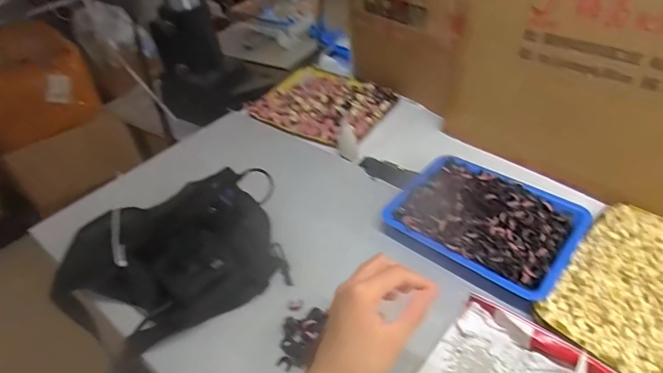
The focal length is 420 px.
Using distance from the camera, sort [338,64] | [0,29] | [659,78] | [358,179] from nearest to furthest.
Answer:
[659,78] < [358,179] < [338,64] < [0,29]

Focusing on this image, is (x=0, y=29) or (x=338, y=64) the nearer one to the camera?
(x=338, y=64)

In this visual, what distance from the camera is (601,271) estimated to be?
0.47 metres

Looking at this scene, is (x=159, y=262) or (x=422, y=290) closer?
(x=422, y=290)

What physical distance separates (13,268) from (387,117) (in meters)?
1.69

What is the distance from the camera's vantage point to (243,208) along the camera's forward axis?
1.734 feet

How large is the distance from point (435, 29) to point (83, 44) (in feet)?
4.70

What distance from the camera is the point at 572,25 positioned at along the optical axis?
1.710 feet

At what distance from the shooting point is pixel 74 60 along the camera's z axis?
68.93 inches

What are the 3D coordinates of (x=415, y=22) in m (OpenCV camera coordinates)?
(0.133, -0.260, 0.672)

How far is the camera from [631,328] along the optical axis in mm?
429

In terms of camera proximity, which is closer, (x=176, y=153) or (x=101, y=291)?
(x=101, y=291)

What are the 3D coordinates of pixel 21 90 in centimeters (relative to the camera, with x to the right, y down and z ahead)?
(-104.1, -32.4, 142.2)

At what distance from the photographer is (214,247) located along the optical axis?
0.51 metres

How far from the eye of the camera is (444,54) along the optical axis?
0.66 meters

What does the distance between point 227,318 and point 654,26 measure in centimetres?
58.2

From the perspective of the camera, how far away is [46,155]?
5.095 feet

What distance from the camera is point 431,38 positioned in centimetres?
66.4

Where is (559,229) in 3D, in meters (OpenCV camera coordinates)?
(0.281, 0.053, 0.522)

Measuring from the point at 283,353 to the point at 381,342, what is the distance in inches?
6.41

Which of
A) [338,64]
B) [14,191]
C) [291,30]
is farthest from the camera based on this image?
[14,191]

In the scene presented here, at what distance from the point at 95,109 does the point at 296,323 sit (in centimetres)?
147.0

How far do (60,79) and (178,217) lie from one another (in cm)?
137.2
